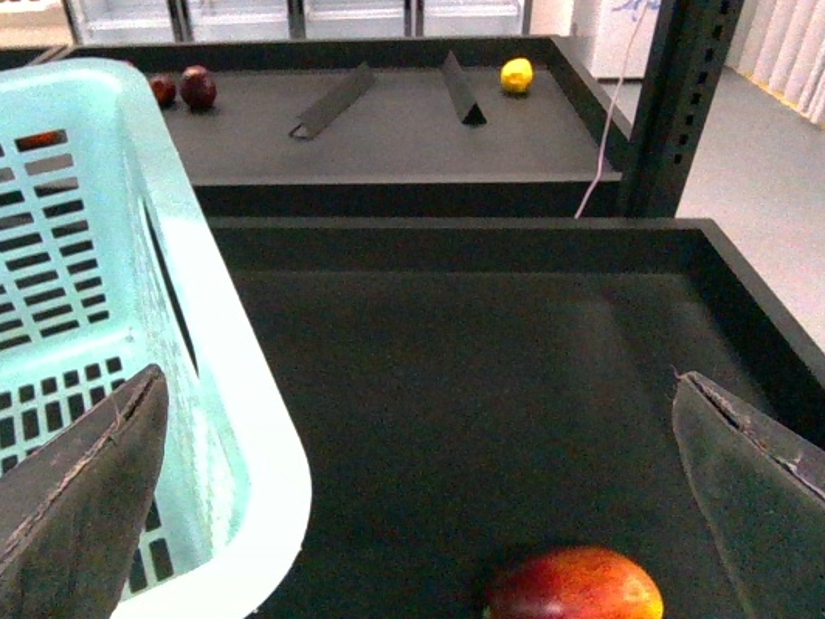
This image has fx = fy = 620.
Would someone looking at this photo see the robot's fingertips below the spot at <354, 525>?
No.
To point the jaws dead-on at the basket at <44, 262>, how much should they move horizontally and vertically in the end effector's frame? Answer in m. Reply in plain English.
To center the basket at <44, 262> on the tool axis, the gripper moves 0.198 m left and 0.114 m down.
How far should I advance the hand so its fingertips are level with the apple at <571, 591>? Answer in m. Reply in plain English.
Depth-wise, along the approach, the apple at <571, 591> lies in front of the fingers by 0.167 m.
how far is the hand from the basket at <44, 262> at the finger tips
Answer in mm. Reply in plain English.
The gap from the gripper tips to the basket at <44, 262> is around 324 mm.
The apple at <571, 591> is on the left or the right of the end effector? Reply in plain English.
In this image, the apple at <571, 591> sits on the gripper's right.
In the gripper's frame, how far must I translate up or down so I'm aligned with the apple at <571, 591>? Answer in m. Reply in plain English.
The up/down move of the end effector in its own frame that lines it up with the apple at <571, 591> is 0.333 m down.
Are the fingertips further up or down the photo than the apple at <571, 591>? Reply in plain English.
In the photo, the fingertips appear further up.
